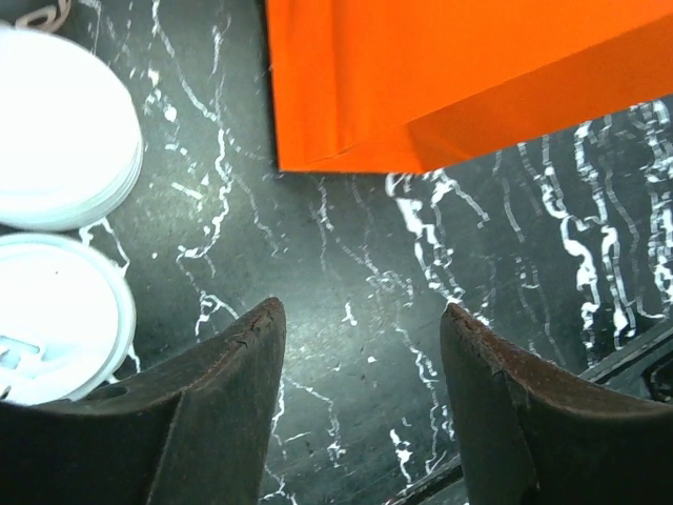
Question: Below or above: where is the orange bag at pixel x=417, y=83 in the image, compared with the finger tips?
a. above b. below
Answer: a. above

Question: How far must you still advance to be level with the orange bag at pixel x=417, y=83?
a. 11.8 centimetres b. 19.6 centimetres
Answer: a. 11.8 centimetres

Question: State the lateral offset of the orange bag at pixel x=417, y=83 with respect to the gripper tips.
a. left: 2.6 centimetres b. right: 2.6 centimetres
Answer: b. right: 2.6 centimetres

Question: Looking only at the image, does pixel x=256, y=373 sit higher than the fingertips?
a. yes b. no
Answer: b. no

